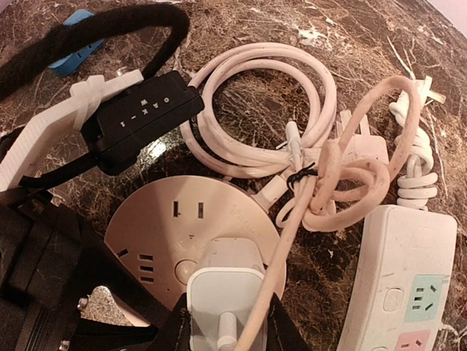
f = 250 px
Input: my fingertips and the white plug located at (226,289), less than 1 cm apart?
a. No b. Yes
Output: a. No
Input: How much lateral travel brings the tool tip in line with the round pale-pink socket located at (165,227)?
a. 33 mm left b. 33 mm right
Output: a. 33 mm left
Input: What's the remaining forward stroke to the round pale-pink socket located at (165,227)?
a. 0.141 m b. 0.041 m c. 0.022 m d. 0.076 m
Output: b. 0.041 m
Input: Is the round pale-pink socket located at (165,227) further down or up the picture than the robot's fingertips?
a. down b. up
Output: b. up
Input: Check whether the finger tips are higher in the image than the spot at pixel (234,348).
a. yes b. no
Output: a. yes
